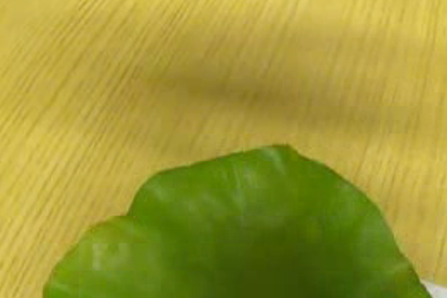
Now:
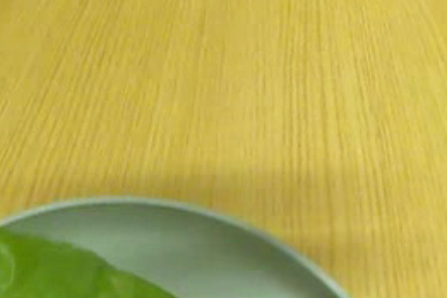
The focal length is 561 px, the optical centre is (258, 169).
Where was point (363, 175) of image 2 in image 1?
[106, 64]
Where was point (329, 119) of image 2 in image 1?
[123, 1]
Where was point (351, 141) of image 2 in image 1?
[124, 27]
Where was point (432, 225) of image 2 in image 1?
[131, 134]
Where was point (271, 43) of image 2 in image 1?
out of view
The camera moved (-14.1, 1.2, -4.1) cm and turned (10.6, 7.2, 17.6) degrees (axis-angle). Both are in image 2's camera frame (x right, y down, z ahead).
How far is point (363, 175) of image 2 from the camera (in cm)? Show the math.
In image 1: (106, 64)
Lens distortion: too large to triangulate
Depth: about 25.0 cm
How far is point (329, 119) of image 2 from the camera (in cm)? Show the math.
In image 1: (123, 1)
Lens distortion: too large to triangulate
Depth: about 27.4 cm
